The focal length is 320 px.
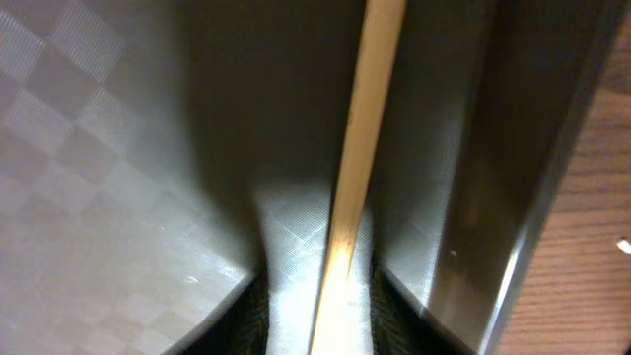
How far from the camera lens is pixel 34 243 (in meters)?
0.094

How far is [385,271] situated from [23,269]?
0.364ft

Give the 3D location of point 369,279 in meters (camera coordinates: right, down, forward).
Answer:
(0.017, 0.030, 0.094)

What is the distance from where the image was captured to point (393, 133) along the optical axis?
0.075 meters

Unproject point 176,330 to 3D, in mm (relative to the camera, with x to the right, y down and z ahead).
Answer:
(-47, 53, 110)

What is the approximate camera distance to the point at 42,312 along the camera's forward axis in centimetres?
10.6

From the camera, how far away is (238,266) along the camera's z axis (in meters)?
0.097

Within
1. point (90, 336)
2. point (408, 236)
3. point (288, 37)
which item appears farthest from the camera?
point (90, 336)

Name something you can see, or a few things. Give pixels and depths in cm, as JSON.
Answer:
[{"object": "chopsticks", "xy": [365, 128], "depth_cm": 7.4}]

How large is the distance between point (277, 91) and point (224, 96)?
0.041ft

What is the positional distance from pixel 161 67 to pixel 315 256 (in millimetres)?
64

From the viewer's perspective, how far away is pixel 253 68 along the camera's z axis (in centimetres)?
7.2

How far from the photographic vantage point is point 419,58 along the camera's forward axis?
6.8 cm

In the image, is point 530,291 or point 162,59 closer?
point 162,59

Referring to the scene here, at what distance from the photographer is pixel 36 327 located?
0.359 ft

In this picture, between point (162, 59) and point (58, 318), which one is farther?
point (58, 318)

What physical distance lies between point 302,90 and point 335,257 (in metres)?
0.047

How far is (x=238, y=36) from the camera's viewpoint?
0.069 m
